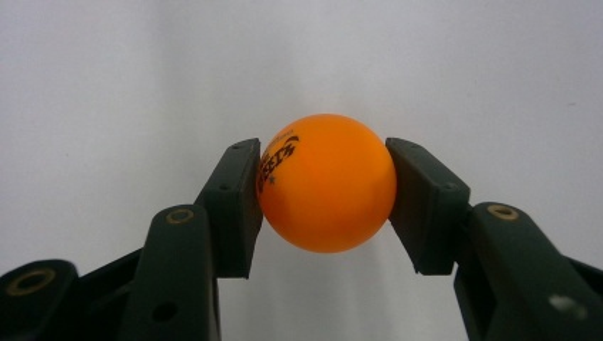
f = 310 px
Can the hand, opened 7 centimetres, get around the orange ball at column 324, row 188?
Answer:
Yes
